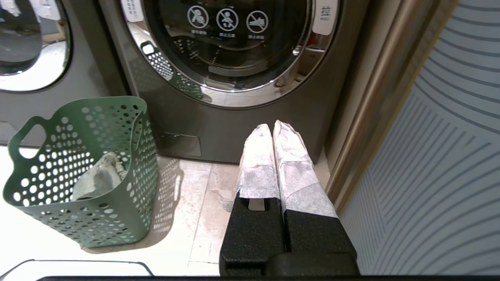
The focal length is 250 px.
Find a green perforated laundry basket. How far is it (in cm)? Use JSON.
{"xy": [96, 126], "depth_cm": 85.7}
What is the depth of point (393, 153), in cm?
36.6
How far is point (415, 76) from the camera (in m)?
0.320
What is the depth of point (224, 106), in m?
0.799
